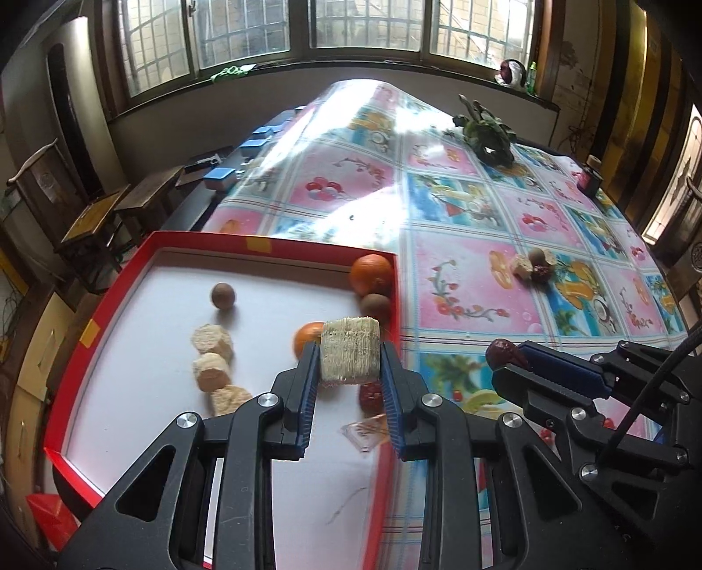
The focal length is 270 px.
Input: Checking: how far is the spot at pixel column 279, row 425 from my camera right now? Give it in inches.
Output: about 2.9 in
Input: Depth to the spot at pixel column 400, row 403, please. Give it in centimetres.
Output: about 8.0 cm
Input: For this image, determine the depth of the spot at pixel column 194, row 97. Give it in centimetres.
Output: about 101.3 cm
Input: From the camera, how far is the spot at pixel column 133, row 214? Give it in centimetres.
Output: about 91.2 cm
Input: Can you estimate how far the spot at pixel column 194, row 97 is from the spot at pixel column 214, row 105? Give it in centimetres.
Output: about 14.3 cm
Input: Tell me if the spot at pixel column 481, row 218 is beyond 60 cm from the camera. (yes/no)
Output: no
